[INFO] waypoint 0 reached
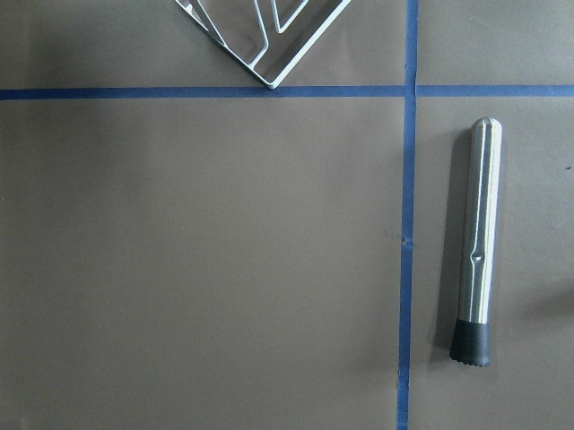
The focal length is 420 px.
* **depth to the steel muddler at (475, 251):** 35.2 centimeters.
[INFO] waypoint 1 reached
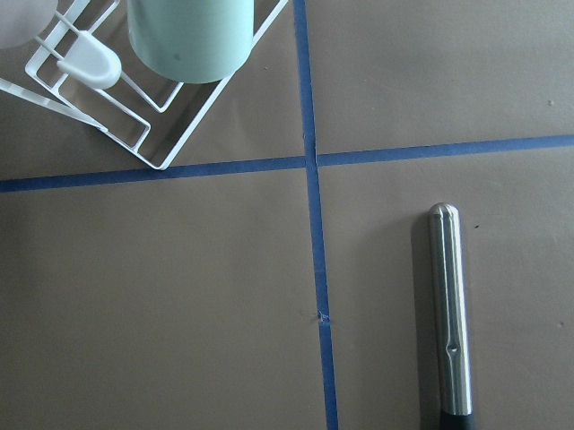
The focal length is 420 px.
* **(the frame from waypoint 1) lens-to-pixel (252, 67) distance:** 34.5 centimeters.
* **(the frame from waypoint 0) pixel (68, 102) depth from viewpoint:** 39.6 centimeters.
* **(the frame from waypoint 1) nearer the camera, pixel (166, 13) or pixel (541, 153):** Pixel (166, 13).
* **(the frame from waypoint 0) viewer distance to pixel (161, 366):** 39.4 centimeters.
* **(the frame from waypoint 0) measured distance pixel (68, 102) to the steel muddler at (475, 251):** 39.4 centimeters.
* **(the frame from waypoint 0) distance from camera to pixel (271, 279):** 38.5 centimeters.
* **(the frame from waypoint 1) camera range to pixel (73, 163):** 34.4 centimeters.
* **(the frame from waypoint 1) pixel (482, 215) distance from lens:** 35.7 centimeters.
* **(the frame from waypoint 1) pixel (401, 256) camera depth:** 35.6 centimeters.
